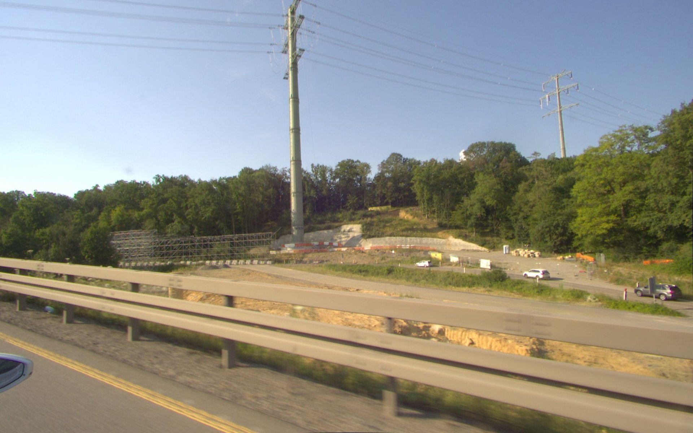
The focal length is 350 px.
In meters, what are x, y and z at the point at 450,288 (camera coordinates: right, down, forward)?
(16.82, 10.21, 57.35)

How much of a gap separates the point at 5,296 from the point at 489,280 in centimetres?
6072

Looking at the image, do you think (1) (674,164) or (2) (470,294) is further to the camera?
(1) (674,164)

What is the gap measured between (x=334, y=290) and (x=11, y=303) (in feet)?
142

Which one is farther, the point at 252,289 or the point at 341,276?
the point at 341,276

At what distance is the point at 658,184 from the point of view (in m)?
55.8

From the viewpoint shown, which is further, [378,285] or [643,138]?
[643,138]

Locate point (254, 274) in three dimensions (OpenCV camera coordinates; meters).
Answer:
(-18.93, 10.14, 72.72)

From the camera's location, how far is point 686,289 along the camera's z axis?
142ft

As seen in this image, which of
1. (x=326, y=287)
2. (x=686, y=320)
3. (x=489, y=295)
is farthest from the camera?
(x=326, y=287)

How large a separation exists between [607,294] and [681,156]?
26605 mm

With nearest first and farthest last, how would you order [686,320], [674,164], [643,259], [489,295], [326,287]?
[686,320] < [489,295] < [326,287] < [674,164] < [643,259]

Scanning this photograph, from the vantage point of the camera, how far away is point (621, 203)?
60249 mm

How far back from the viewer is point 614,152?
211 ft

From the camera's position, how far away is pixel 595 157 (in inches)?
2608

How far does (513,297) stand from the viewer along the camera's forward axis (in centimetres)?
4786

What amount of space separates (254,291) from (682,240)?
69.1 m

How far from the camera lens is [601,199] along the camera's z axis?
6925 centimetres

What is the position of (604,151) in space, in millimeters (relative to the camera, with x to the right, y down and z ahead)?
(47036, -12631, 64622)

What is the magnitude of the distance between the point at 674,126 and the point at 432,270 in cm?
4609

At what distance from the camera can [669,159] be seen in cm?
5574

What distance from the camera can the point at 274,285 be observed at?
5159 cm

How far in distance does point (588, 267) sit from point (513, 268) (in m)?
14.6
